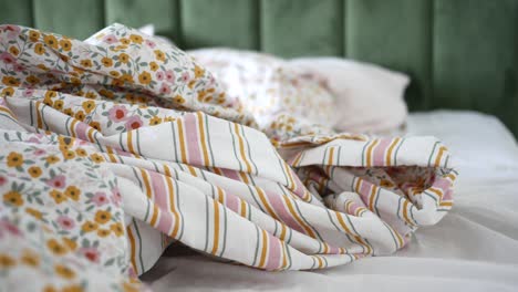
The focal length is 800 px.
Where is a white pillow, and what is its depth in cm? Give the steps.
Position in the image: (361, 93)
Opposite edges: (292, 59), (405, 118)
Span in pixels = sqrt((405 - 292)^2 + (118 - 59)^2) = 127 px
True span ≈ 42.0 cm
Depth = focal length * true span / span in pixels = 800 * 42.0 / 127 = 264.6 cm
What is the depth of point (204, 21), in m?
3.01
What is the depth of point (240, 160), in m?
1.50
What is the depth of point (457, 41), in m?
2.91
